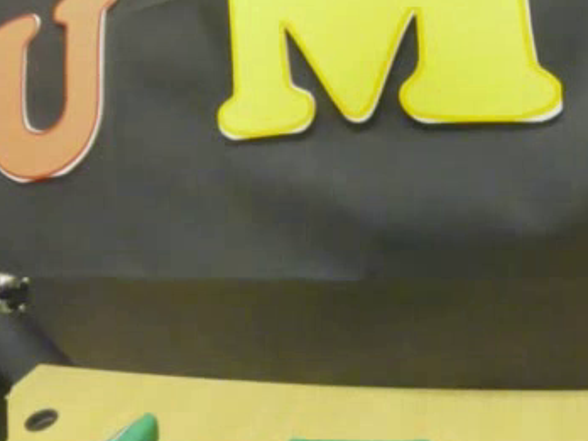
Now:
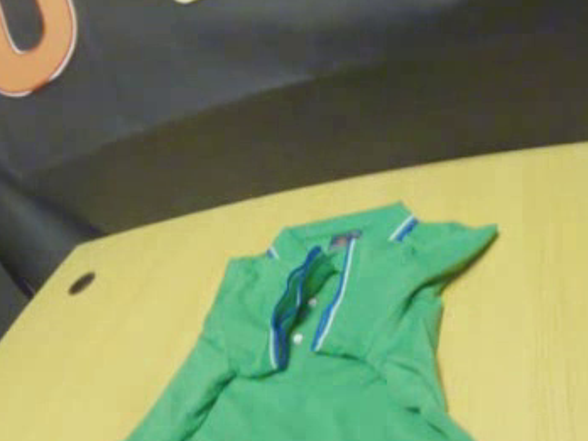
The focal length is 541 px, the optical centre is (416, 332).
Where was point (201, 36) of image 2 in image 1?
[242, 187]
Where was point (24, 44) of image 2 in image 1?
[38, 121]
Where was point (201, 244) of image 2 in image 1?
[184, 419]
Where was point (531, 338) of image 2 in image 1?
out of view
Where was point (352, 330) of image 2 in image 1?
out of view
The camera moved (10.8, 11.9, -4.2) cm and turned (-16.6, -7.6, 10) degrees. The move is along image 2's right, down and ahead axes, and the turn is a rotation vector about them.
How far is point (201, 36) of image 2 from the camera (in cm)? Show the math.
Match in image 1: (242, 187)
Lens distortion: too large to triangulate
Estimated depth: about 52.8 cm
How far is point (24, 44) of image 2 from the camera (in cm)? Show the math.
Match in image 1: (38, 121)
Lens distortion: too large to triangulate
Estimated depth: about 53.3 cm
